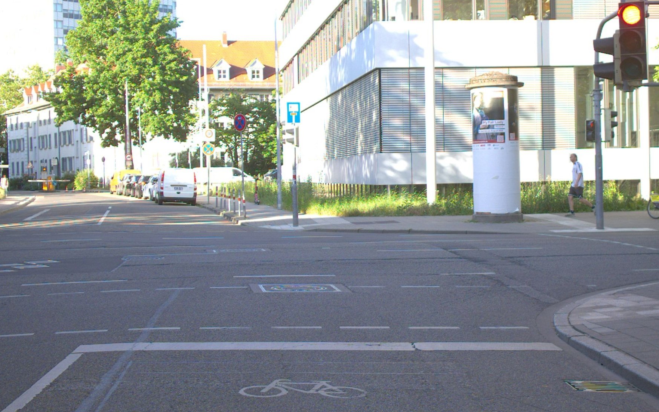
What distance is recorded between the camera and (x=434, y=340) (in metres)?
12.0

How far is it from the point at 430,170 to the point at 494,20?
236 inches

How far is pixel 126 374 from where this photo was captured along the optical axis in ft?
32.7

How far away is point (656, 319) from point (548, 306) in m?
2.00

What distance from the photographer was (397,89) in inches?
1851

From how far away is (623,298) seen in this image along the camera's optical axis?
15.5 meters

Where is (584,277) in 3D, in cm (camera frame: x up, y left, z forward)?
(-102, -363, 1827)

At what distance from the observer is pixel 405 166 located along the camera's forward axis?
46988 millimetres

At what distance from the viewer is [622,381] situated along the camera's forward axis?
999 cm

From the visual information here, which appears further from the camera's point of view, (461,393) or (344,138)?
(344,138)

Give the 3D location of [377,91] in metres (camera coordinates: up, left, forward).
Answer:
(4.49, -1.90, 50.46)

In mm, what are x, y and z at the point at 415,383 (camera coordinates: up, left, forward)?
(-1323, -648, 9639)

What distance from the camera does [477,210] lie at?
4004 centimetres

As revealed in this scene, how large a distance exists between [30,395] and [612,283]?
10.4 metres

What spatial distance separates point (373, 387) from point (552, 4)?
4009cm

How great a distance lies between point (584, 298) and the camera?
51.8 ft

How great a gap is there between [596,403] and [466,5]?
4409cm

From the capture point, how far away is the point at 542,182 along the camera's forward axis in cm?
4201

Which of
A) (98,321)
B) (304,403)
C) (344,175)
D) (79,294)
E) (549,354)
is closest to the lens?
(304,403)

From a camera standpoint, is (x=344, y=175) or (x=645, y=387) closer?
(x=645, y=387)

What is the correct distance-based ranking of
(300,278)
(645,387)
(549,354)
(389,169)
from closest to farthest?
(645,387), (549,354), (300,278), (389,169)

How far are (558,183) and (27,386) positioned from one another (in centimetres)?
3292

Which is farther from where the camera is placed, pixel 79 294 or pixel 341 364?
pixel 79 294
